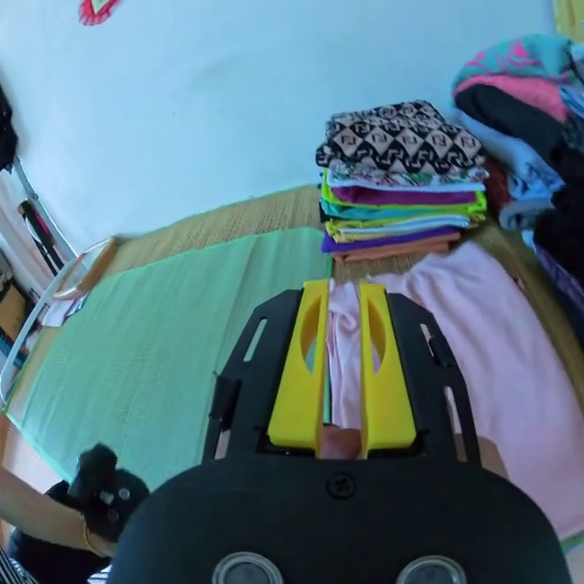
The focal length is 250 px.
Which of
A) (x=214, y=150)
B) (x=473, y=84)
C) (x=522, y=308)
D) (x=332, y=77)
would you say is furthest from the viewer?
(x=214, y=150)

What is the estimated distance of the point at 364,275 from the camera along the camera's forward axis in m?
0.689

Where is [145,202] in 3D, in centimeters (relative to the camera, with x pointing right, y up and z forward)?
(-91.7, 53.3, 139.8)

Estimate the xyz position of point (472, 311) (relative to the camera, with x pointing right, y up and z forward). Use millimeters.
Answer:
(345, -38, 404)

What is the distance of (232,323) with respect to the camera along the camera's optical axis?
0.739 metres

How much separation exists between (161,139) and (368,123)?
1100mm

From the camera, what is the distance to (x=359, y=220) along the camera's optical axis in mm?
651

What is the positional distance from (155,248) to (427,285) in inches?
54.13

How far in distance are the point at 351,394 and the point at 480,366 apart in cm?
23.4

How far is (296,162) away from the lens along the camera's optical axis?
1.110 m

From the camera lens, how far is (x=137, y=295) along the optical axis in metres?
1.065

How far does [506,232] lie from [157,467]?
115.8 centimetres

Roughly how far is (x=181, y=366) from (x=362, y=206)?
0.655 m

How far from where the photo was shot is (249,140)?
106.7 cm

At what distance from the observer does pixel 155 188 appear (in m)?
1.324

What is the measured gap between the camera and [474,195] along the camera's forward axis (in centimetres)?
51.3

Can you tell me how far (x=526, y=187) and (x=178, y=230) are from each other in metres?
1.581

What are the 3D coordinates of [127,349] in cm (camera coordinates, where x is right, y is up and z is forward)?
(-61.4, -20.3, 83.6)

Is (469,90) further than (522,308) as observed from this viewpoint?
Yes

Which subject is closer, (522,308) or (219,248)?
(522,308)

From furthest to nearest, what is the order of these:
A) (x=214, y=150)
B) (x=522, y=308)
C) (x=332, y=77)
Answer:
(x=214, y=150) > (x=332, y=77) > (x=522, y=308)

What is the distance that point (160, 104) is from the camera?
0.967 m

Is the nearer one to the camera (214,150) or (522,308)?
(522,308)
